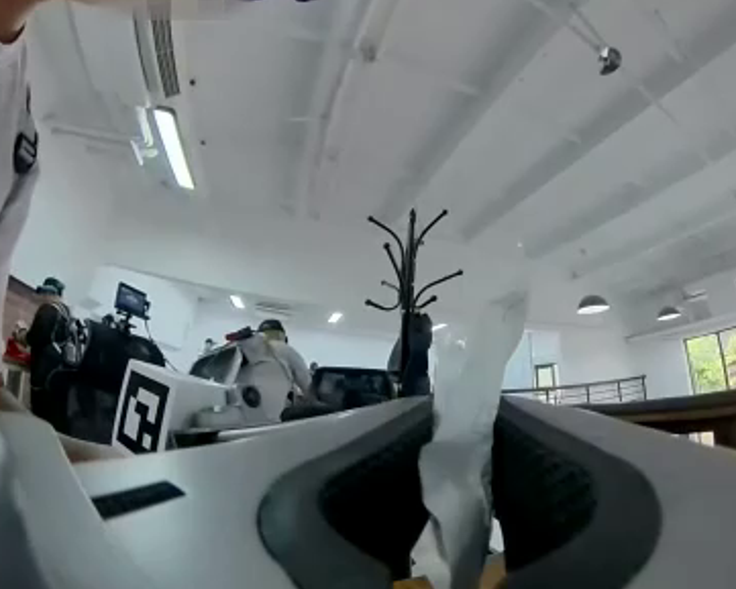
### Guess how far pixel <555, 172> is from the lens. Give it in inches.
Approximately 137.4 inches.

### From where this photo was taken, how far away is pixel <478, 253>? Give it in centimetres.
Approximately 588.4 centimetres.

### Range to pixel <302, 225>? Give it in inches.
Approximately 217.8 inches.

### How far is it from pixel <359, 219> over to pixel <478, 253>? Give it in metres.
Approximately 2.449 metres.

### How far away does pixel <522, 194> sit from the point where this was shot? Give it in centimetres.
Approximately 411.9 centimetres.

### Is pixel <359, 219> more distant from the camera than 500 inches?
No.

